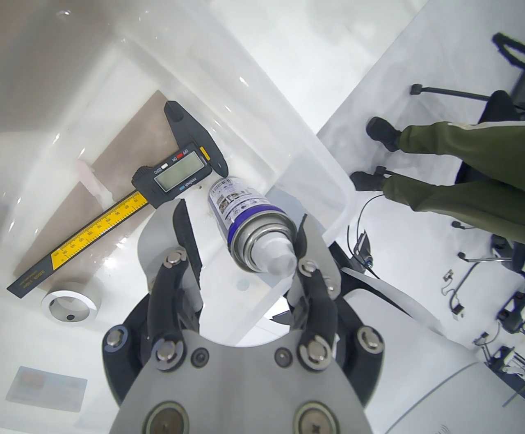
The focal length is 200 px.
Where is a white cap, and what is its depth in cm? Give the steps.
Location: (272, 252)
Opposite edges: (261, 236), (289, 275)
Span in pixels = √((289 - 261)² + (275 - 236)²) = 48 px
True span ≈ 2.5 cm
Distance = focal length × true span / span in pixels = 200 × 2.5 / 48 = 10.4 cm
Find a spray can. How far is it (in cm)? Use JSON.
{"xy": [259, 234], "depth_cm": 10.8}
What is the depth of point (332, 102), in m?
0.194
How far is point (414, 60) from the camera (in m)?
0.963
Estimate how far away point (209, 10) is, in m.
0.140
